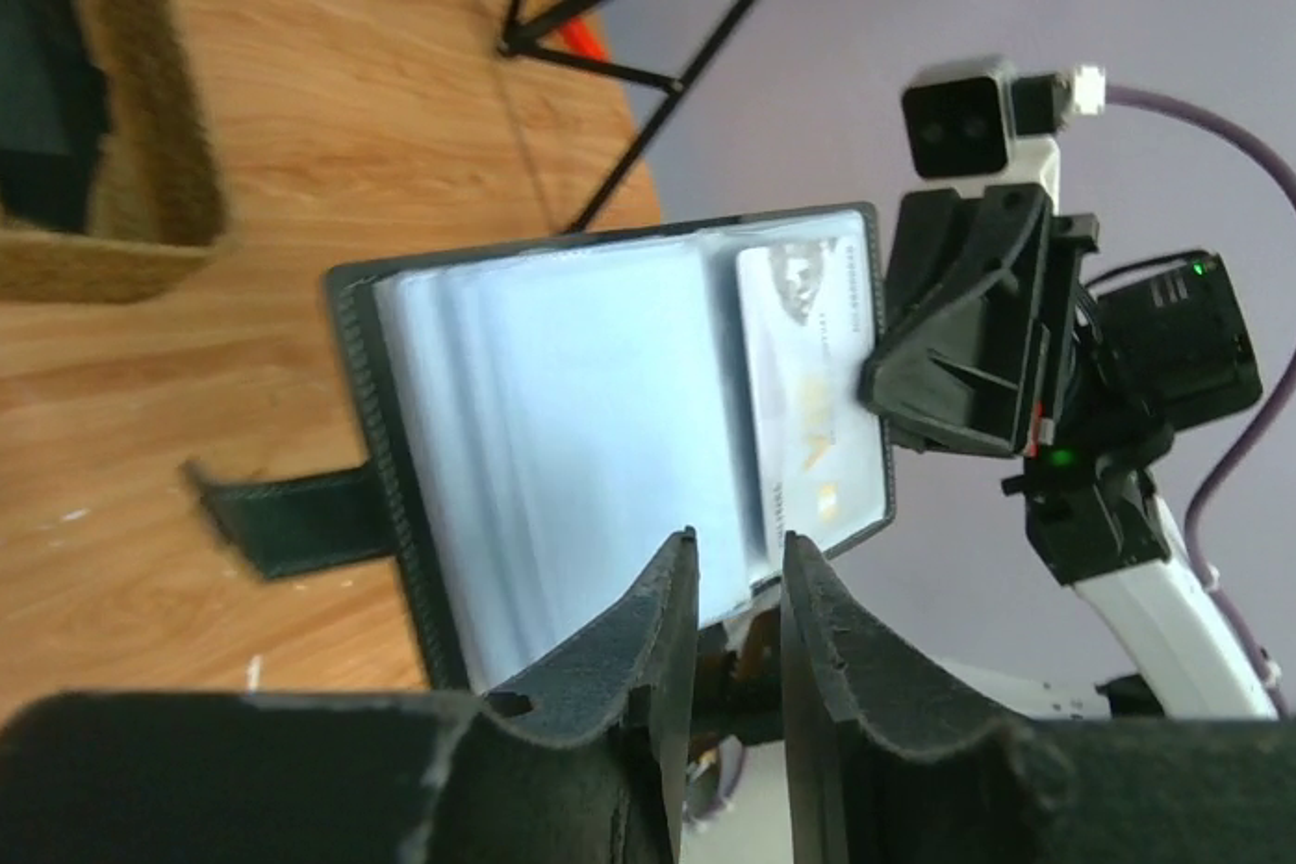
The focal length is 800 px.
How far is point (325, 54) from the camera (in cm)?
48.7
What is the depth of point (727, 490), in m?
0.220
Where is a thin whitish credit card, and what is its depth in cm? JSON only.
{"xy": [807, 316], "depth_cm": 22.5}
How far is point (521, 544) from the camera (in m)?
0.189
